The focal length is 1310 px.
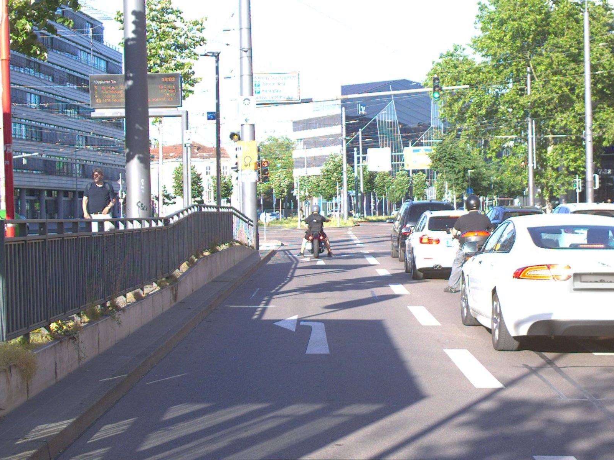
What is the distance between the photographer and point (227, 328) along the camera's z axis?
54.4ft

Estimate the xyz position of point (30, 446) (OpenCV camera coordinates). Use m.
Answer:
(-1.62, 1.26, 7.73)

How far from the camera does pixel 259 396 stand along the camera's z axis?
35.3ft

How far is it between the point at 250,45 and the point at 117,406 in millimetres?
39469

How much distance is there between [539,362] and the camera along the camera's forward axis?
13251 mm

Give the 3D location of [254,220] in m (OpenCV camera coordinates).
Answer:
(-1.48, -0.25, 37.31)

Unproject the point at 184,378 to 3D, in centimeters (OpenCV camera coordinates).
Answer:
(-109, 132, 1177)

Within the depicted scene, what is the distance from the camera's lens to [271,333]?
1609cm

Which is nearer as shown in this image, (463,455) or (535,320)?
(463,455)

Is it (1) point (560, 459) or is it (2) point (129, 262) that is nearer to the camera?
(1) point (560, 459)

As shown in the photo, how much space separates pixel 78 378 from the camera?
1085cm

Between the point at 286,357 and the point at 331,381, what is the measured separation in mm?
2012

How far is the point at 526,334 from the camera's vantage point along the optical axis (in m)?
13.3

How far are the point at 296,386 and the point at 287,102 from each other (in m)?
37.9

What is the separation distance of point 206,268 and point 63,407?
1267 centimetres

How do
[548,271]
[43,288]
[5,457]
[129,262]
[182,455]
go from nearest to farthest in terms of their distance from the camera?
1. [5,457]
2. [182,455]
3. [43,288]
4. [548,271]
5. [129,262]

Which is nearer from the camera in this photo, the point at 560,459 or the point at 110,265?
the point at 560,459

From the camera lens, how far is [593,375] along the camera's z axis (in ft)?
39.9

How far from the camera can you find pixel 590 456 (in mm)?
8205

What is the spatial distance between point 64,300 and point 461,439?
155 inches

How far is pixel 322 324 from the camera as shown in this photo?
56.3 ft

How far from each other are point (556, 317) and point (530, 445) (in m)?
4.49

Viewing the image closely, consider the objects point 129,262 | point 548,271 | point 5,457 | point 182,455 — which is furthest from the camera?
point 129,262
